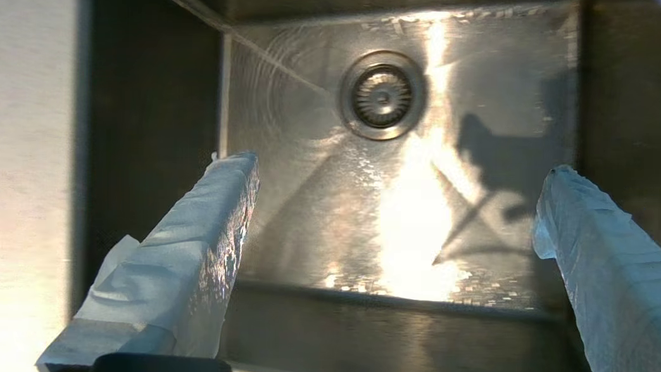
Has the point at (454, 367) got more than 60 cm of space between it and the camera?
no
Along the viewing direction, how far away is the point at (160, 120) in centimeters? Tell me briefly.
Approximately 52.6 cm.
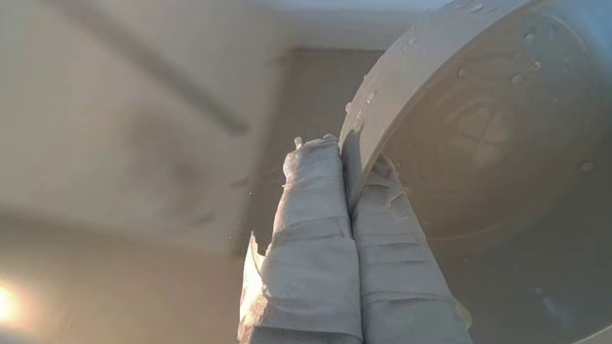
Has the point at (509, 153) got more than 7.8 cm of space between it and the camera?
yes
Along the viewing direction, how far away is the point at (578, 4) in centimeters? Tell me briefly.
Approximately 14.1 cm.
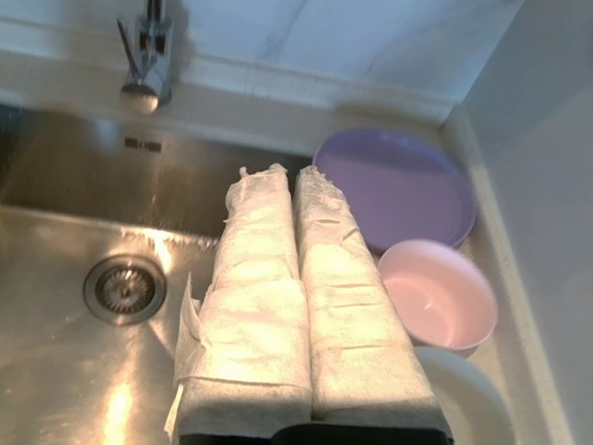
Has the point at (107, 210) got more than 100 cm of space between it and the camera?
no
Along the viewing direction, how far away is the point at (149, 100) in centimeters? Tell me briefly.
Approximately 57.6 cm.
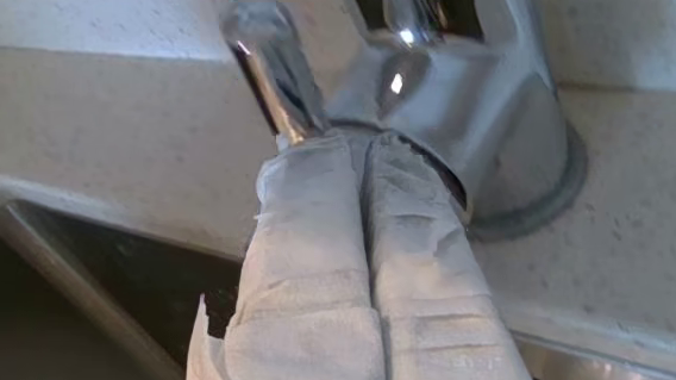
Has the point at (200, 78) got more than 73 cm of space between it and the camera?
no
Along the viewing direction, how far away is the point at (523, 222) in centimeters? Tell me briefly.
Approximately 24.9 cm.
